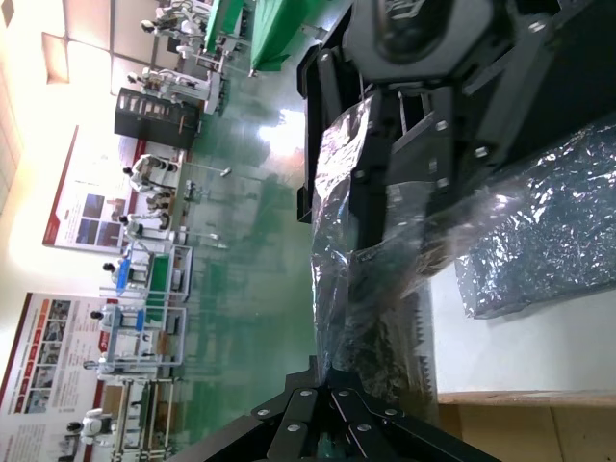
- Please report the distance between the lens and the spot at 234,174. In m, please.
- 5.223 m
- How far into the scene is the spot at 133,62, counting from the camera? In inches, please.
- 283.0 in
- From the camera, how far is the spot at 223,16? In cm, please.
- 474.6 cm
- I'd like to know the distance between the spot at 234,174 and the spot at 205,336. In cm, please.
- 227.6 cm
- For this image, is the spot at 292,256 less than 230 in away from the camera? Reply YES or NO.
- YES
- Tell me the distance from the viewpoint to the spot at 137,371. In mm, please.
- 6075 mm
